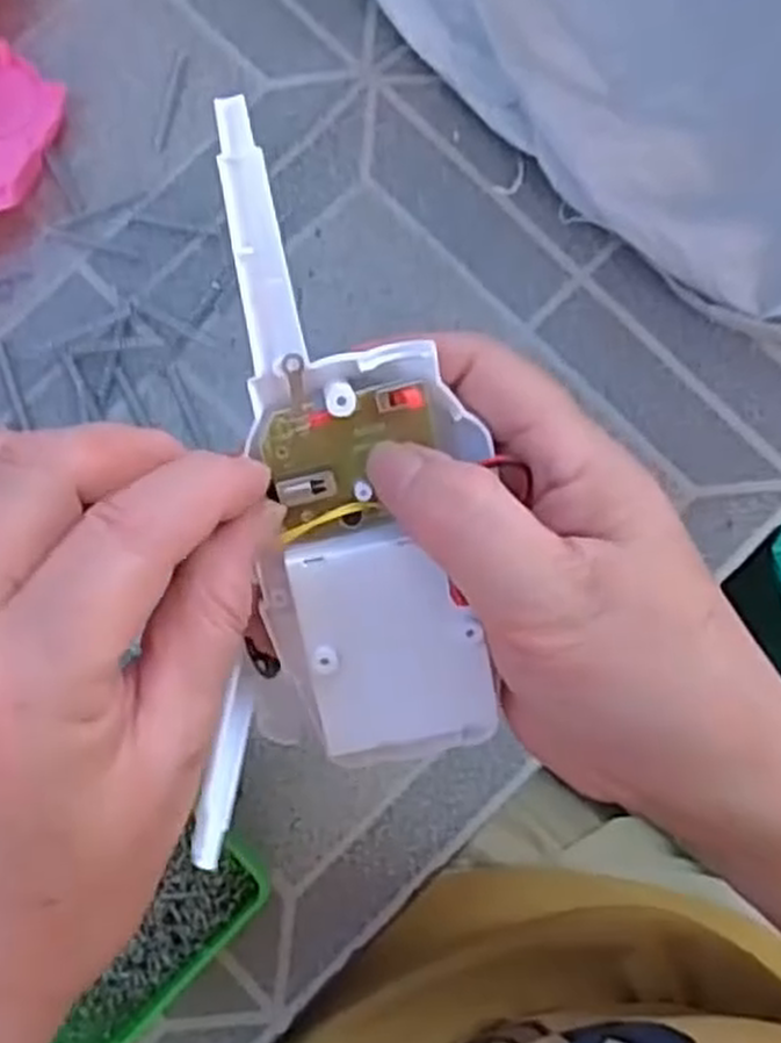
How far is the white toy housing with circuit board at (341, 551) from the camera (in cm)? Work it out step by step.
Opposite edges: (234, 94), (210, 872)
Physical span ≈ 18.2 cm
Span in pixels = √((234 - 210)² + (872 - 94)²) = 778 px
Focal length ≈ 930 px
Depth = focal length · physical span / span in pixels = 930 · 18.2 / 778 = 21.8 cm
